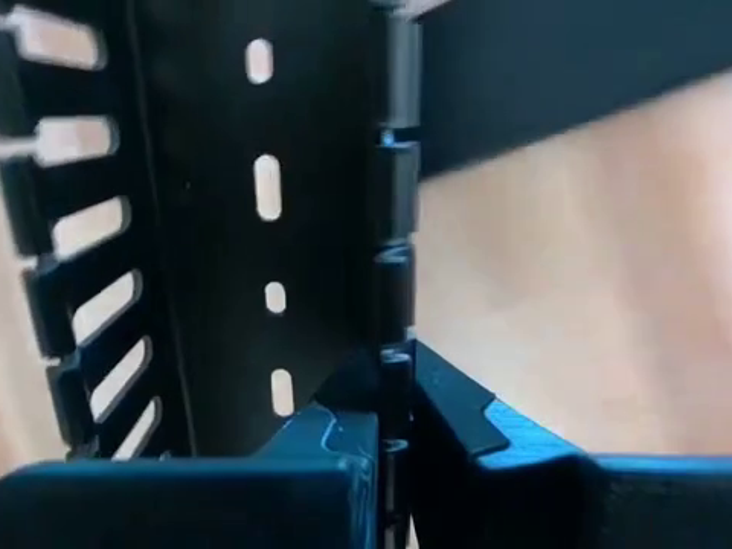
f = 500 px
- the point at (308,371) vs the point at (450,308) nearer: the point at (308,371)
- the point at (598,148) distance to camera: 6.5 in
- line length the point at (459,316) to the point at (598,148): 2.9 in
- Euclidean distance the point at (308,371) to the point at (450,308): 2.4 in
- range to the point at (441,95): 6.7 in
- distance camera to the point at (459,316): 7.1 in
- depth reading for the point at (446,285): 7.1 in
